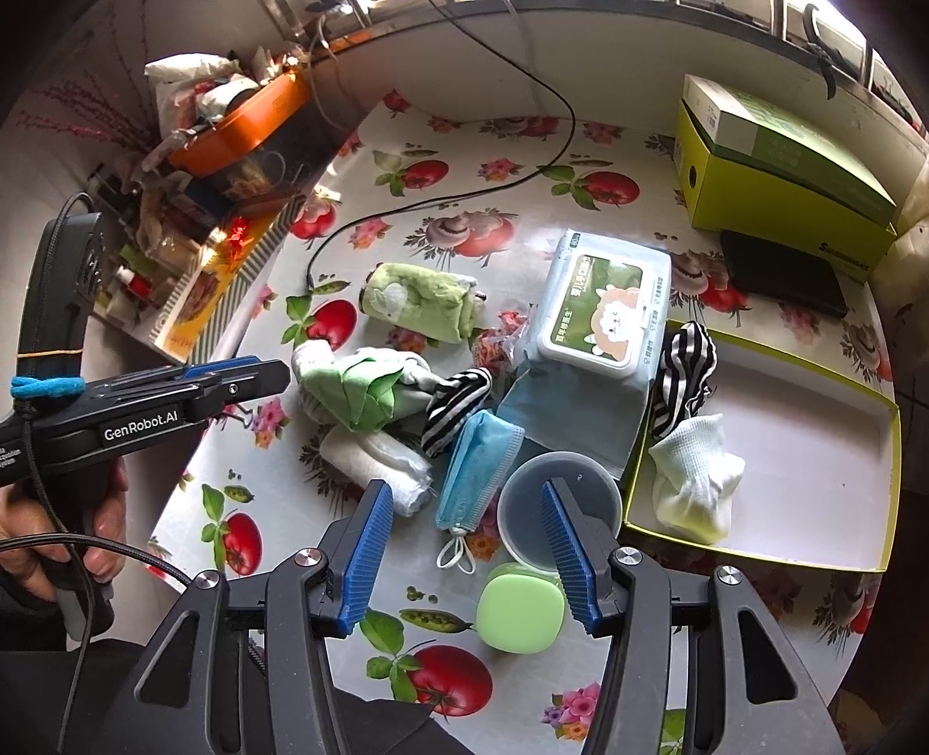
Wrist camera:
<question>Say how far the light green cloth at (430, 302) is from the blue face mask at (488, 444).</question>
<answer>Approximately 13.9 cm.</answer>
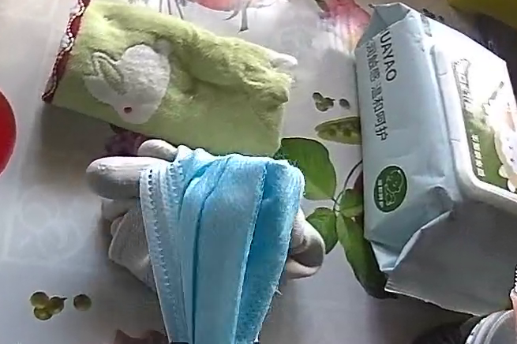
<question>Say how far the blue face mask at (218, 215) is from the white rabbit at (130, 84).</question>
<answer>Approximately 12.5 cm.</answer>
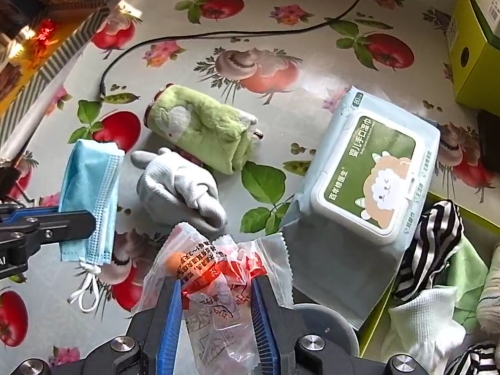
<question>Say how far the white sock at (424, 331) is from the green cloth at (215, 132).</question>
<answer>Approximately 23.3 cm.</answer>
